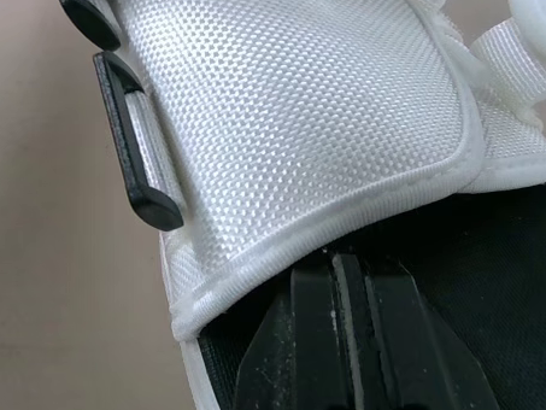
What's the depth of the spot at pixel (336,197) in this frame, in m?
0.083 m
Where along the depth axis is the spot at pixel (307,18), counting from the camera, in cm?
10.6 cm
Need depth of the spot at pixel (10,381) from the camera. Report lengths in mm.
101 mm
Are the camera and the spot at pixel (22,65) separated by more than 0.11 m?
Yes
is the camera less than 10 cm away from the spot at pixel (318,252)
Yes
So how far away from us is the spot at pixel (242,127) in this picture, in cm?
9.2 cm
